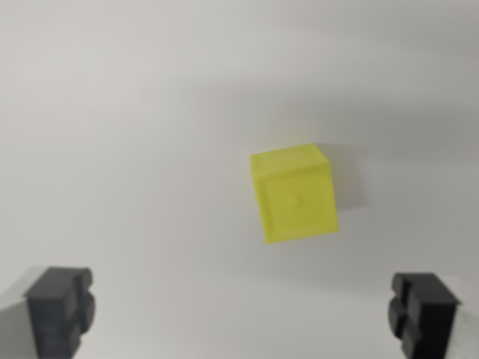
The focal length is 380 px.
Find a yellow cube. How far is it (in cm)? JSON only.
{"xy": [292, 177], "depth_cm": 26.4}
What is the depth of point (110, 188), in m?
0.320
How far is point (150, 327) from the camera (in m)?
0.360
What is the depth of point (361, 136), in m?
0.304
